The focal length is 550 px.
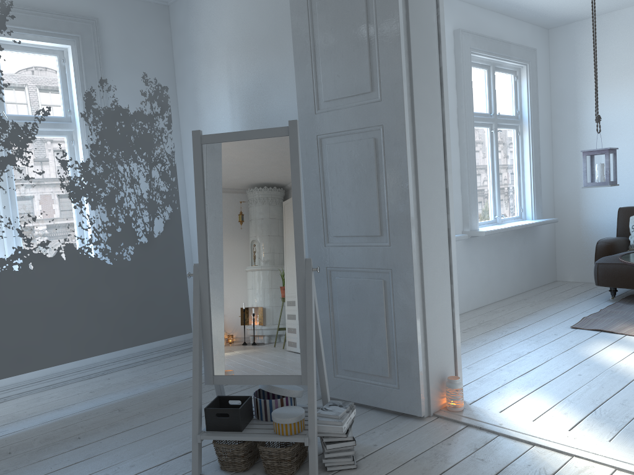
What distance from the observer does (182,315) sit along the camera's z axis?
151 inches

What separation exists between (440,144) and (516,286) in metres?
3.34

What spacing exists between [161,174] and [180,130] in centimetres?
80

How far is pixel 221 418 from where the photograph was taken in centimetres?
237

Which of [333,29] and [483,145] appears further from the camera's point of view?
[483,145]

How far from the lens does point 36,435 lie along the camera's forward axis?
2.93m

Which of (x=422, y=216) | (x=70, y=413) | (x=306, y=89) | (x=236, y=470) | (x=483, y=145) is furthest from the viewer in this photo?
(x=483, y=145)

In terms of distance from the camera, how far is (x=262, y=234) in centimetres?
240

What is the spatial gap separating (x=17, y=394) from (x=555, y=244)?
5486 mm

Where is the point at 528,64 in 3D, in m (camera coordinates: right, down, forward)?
(2.18, -1.89, 5.65)

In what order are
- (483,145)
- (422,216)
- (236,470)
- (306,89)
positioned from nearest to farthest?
(236,470)
(422,216)
(306,89)
(483,145)

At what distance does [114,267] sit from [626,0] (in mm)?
5240

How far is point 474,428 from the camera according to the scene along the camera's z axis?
8.62 ft

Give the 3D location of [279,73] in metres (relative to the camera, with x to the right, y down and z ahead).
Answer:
(-0.23, -1.08, 3.40)

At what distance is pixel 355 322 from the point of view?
2.94 meters

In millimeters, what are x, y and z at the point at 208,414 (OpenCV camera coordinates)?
(-469, 723, 2382)

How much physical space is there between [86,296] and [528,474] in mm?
2631

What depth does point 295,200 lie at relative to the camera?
2.35 meters

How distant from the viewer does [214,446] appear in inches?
93.8

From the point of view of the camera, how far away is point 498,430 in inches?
101

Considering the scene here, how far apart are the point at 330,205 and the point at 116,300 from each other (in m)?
1.57

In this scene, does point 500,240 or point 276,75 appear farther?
point 500,240

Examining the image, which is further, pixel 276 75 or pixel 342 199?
pixel 276 75
